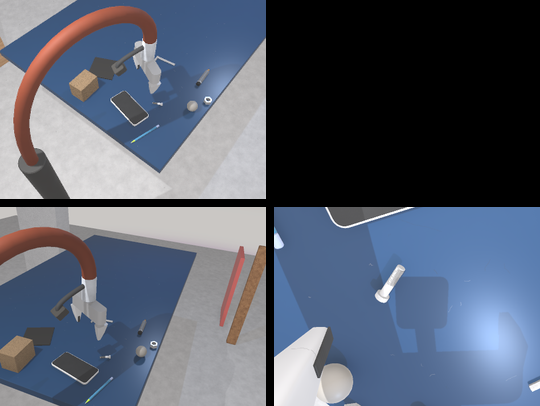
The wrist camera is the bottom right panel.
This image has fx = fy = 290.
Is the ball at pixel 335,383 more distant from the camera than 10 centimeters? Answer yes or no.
Yes
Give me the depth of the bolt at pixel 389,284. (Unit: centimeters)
25.4 centimeters
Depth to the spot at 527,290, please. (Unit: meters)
0.267 meters
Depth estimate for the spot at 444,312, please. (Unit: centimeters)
28.3 centimeters
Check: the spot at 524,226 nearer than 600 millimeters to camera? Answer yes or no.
Yes
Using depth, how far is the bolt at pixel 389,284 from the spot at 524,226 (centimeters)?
12.4 centimeters
